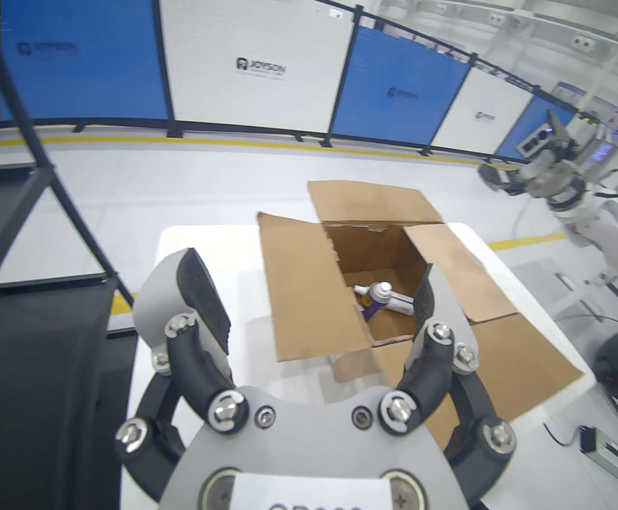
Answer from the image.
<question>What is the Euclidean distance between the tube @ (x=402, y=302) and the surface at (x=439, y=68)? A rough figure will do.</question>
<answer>~279 cm</answer>
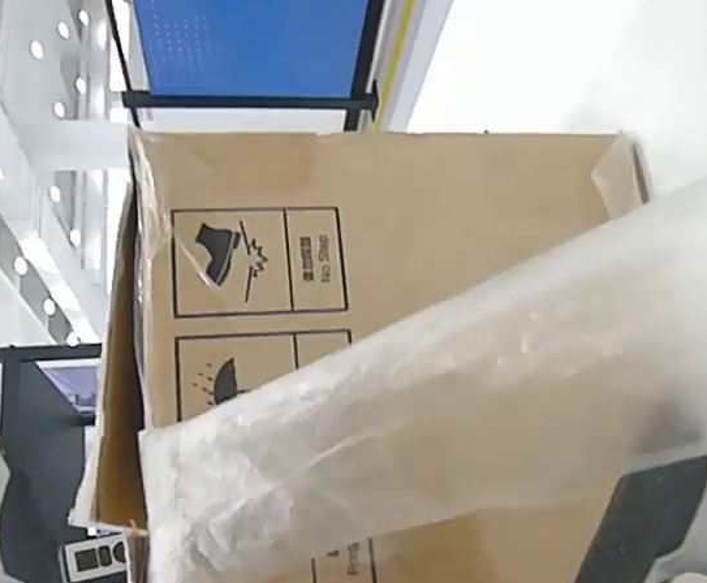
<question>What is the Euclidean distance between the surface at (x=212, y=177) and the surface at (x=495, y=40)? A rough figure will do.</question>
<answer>~21 cm</answer>
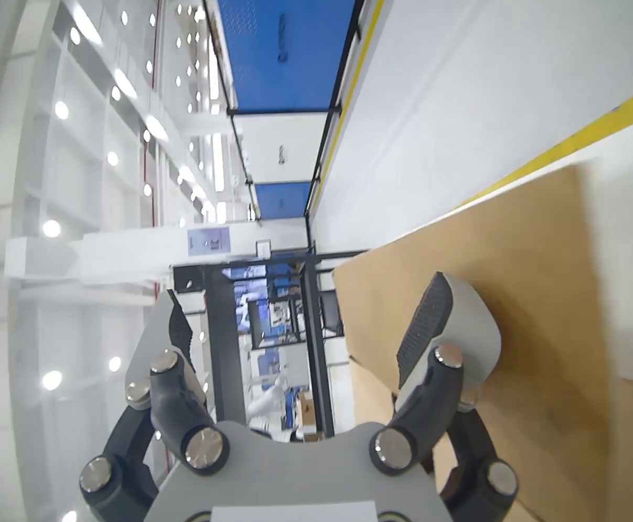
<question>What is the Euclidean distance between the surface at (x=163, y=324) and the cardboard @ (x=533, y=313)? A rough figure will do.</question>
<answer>~13 cm</answer>
